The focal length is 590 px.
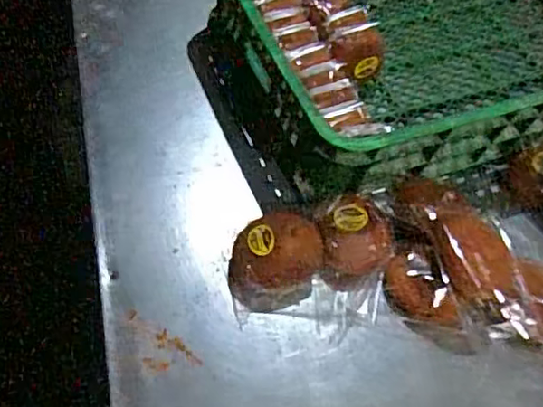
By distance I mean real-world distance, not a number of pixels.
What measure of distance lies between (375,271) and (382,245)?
3.2 centimetres

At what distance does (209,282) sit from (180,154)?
7.29 inches

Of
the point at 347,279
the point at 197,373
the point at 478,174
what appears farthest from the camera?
the point at 478,174

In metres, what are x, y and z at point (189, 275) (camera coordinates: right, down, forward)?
(-0.099, 0.084, 0.716)

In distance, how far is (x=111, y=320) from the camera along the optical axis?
66.8 centimetres

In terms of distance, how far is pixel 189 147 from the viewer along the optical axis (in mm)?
801

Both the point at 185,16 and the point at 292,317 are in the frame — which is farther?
the point at 185,16

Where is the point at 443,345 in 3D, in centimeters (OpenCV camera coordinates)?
(18.8, 15.4, 71.5)

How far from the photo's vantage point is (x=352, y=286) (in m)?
0.73

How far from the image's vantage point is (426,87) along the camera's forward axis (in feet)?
3.02

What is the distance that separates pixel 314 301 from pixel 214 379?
0.14m

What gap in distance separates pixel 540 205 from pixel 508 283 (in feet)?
0.54

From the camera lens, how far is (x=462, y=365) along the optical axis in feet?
2.32

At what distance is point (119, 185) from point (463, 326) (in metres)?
0.44

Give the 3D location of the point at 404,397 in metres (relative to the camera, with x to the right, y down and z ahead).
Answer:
(0.138, 0.202, 0.684)

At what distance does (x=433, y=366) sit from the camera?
0.70 metres

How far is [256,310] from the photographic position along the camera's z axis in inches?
27.80

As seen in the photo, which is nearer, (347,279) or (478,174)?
(347,279)

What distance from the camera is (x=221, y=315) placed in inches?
27.51

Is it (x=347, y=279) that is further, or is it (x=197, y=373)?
(x=347, y=279)

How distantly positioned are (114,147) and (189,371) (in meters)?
0.30

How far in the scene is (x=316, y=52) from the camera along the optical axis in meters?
0.80

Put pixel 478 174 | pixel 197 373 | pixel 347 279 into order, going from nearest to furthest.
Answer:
pixel 197 373 → pixel 347 279 → pixel 478 174
